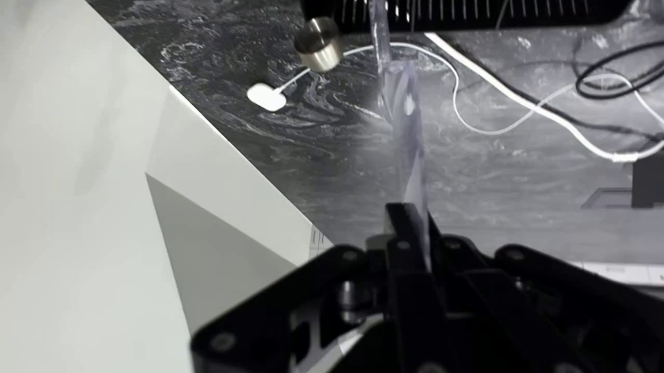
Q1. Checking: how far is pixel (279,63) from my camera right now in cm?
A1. Roughly 59.7 cm.

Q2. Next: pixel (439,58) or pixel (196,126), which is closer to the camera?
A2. Pixel (439,58), it seems.

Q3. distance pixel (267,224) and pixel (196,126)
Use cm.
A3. approx 40.5 cm

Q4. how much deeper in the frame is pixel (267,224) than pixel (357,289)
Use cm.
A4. About 97.5 cm further away.

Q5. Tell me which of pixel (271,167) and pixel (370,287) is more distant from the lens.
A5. Pixel (271,167) is further.

